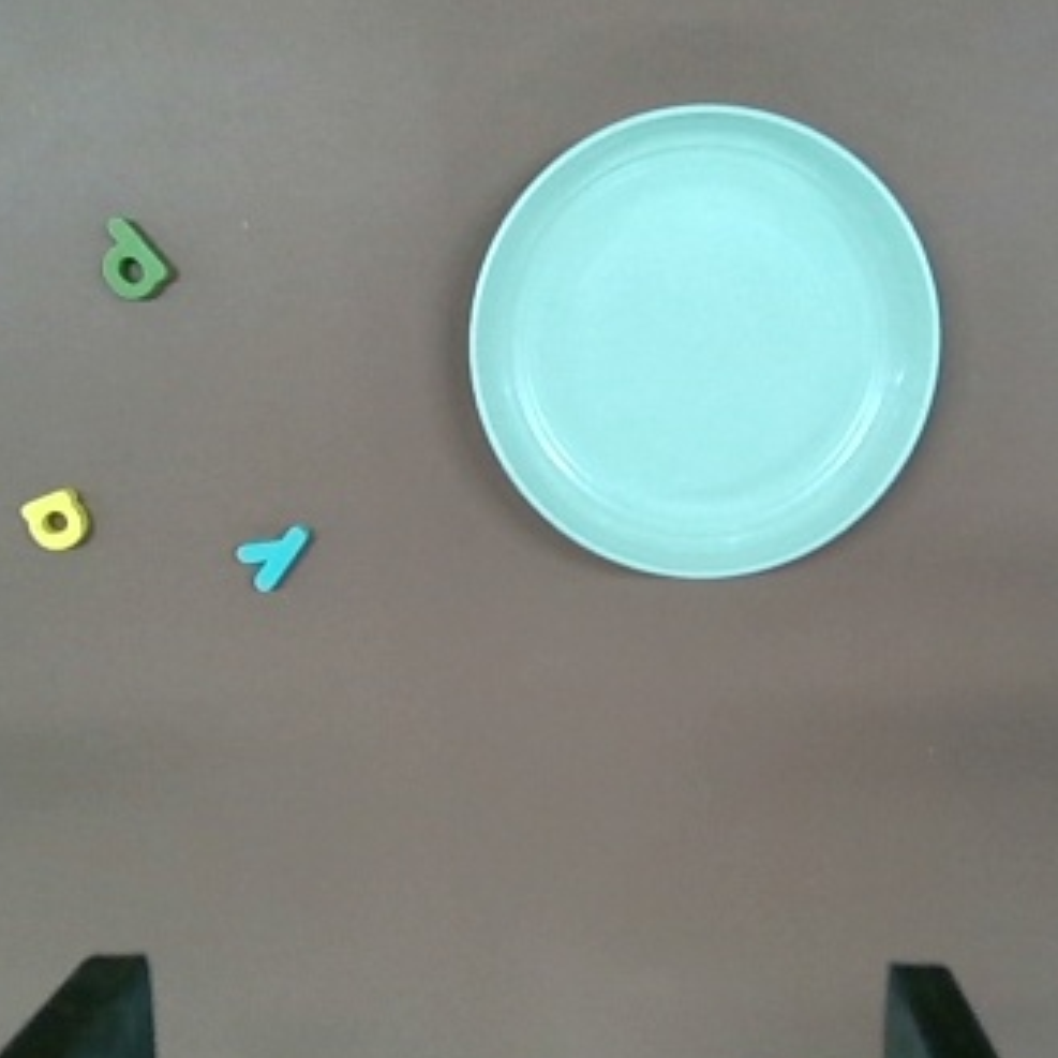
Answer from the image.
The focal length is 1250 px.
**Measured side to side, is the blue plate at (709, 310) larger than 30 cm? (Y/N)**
N

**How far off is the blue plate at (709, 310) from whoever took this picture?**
About 54.2 cm.

